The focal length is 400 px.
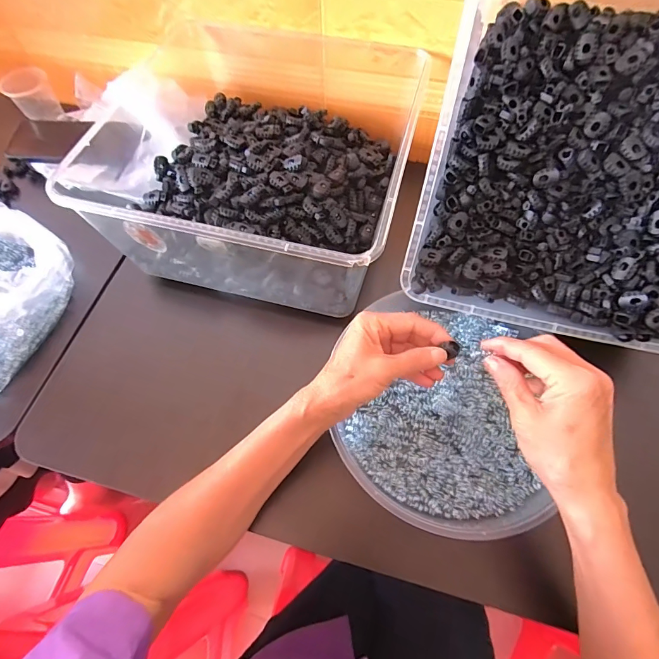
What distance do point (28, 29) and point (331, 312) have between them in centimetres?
64.3

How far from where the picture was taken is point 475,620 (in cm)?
42.3

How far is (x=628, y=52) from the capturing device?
0.349m

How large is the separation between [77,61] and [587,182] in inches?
29.92

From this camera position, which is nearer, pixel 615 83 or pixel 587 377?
pixel 587 377

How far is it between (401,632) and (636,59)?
608 millimetres

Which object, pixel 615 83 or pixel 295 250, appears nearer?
pixel 295 250

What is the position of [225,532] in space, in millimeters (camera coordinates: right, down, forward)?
(-83, 161, 317)

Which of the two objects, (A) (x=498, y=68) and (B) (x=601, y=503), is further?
(A) (x=498, y=68)

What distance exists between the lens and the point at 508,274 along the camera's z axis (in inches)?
15.30

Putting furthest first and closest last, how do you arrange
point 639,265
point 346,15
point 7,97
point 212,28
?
point 7,97
point 212,28
point 346,15
point 639,265

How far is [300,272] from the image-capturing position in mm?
399

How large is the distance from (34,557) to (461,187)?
3.379 feet

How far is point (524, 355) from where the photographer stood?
0.287 meters

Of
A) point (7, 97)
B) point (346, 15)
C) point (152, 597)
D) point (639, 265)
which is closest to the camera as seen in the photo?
point (152, 597)

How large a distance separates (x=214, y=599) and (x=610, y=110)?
1013mm

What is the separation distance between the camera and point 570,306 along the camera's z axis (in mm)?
376

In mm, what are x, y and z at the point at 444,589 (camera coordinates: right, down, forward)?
(107, 241, 369)

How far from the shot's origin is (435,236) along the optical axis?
39.6 centimetres

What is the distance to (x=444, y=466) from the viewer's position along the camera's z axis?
0.357m

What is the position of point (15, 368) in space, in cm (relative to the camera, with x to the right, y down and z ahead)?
(-33.2, 4.1, 42.2)

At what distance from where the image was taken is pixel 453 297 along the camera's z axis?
38.7 cm

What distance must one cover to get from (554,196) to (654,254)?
3.87 inches
